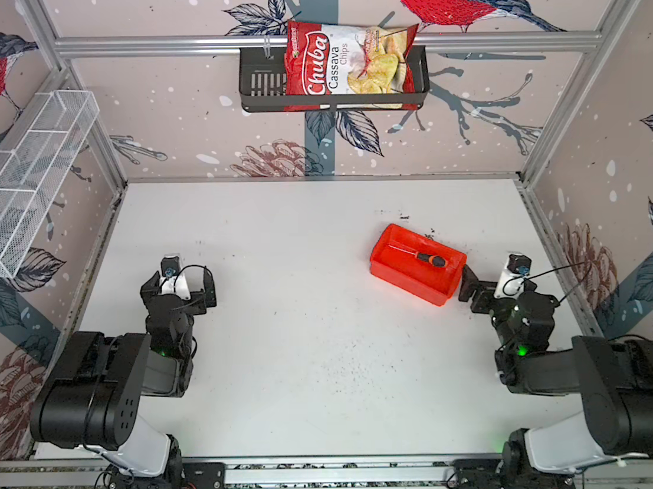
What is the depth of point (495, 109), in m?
1.109
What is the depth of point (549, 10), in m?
0.910
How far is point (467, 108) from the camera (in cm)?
111.3
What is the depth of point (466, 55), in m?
1.006
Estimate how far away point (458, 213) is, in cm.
118.0
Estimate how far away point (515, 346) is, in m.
0.727
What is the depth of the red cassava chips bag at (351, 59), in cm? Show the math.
Opposite edges: (351, 25), (351, 93)
Actual span ≈ 13.4 cm
Apparent span = 93 - 25 = 68 px
Focal length ≈ 430 px
Distance = focal length × actual span / apparent span = 430 × 13.4 / 68 = 84.7 cm
